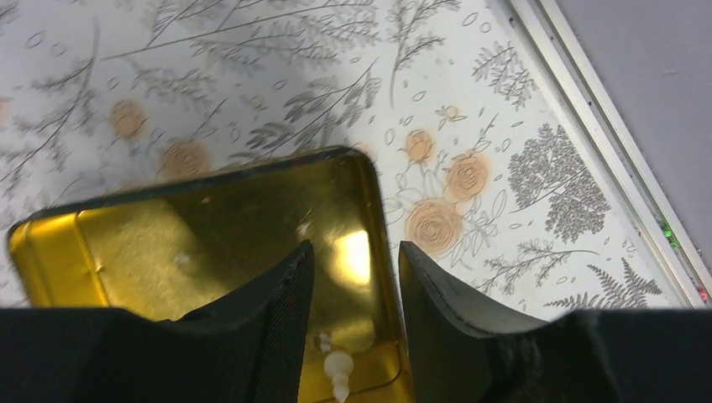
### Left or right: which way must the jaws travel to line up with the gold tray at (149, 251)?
left

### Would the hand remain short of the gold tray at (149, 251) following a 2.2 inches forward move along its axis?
no

